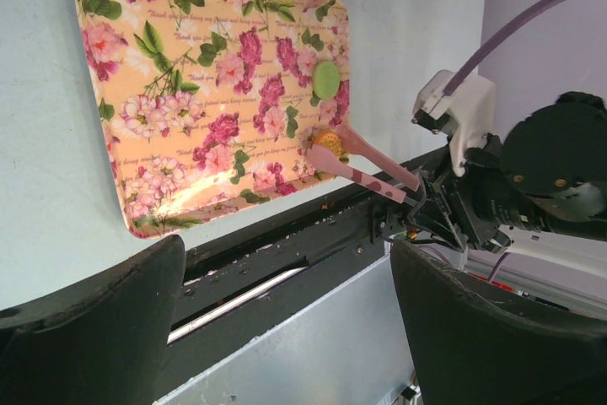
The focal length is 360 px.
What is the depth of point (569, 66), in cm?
64.5
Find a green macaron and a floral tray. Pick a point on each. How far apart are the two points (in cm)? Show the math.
Green macaron: at (325, 75), depth ≈ 43.6 cm
Floral tray: at (214, 113), depth ≈ 35.5 cm
Offset in the image plane ≈ 13.4 cm
Depth offset = 43.6 - 35.5 = 8.1 cm
Straight-line distance = sqrt(offset in the image plane^2 + depth offset^2) = sqrt(13.4^2 + 8.1^2) = 15.7 cm
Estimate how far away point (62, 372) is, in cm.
6.9
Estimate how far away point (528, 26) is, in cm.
67.3
